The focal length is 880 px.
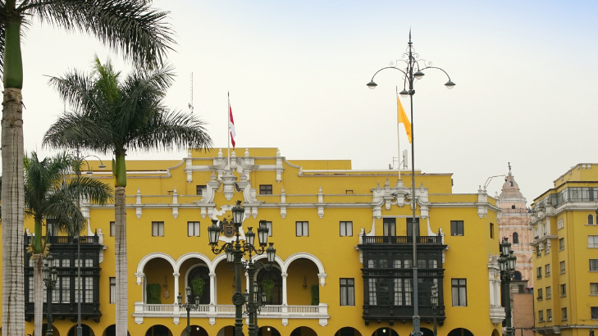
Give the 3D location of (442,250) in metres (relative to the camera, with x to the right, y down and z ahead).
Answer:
(8.98, 5.18, 55.72)

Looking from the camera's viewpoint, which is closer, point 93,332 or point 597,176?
point 93,332

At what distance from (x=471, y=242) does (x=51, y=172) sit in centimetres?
2913

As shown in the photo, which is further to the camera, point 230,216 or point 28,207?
point 230,216

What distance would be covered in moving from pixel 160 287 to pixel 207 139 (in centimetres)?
2572

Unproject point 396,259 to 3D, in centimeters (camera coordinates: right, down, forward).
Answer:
(608, 572, 5537)

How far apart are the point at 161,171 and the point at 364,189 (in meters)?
13.9

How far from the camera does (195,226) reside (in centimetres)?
5608

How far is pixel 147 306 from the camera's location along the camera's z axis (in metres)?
54.3

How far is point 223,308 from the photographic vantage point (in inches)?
2149

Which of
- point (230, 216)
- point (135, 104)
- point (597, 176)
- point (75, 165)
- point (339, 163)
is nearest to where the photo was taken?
point (135, 104)

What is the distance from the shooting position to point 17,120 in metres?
18.4

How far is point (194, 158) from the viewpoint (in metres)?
57.7

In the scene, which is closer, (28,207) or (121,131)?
(121,131)

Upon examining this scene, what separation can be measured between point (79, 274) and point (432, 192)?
23476mm

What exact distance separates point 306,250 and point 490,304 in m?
12.1

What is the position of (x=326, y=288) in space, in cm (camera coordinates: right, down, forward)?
(172, 766, 5618)

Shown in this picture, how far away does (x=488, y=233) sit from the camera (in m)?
57.3

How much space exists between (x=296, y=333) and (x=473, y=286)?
11651mm

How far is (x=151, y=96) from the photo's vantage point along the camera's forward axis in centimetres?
3189

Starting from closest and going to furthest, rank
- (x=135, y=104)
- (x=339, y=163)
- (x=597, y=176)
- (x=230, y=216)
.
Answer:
1. (x=135, y=104)
2. (x=230, y=216)
3. (x=339, y=163)
4. (x=597, y=176)

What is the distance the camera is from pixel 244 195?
56.7m

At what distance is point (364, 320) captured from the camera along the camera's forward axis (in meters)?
55.2
